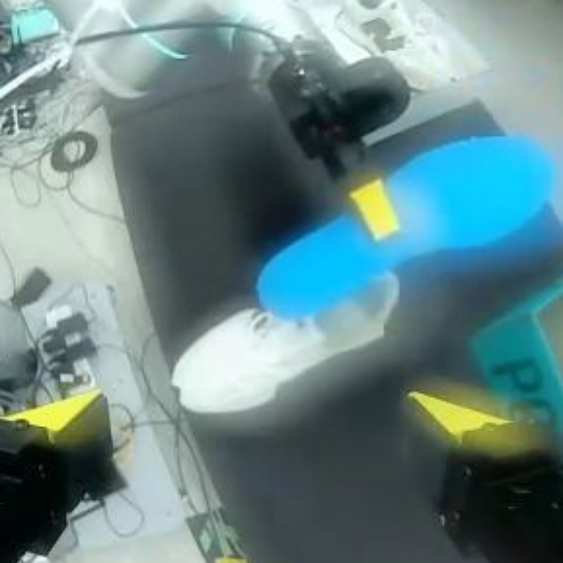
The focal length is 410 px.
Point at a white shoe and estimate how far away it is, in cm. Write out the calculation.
Pixel: (232, 371)
Edge pixels: (179, 394), (397, 285)
Span in the image = √((397 − 179)² + (394 − 285)²) = 244 px
Real span ≈ 27.6 cm
Depth = focal length × real span / span in the image = 410 × 27.6 / 244 = 46.4 cm
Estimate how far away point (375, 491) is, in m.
0.454
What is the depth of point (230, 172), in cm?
62.3
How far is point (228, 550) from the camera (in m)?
1.019
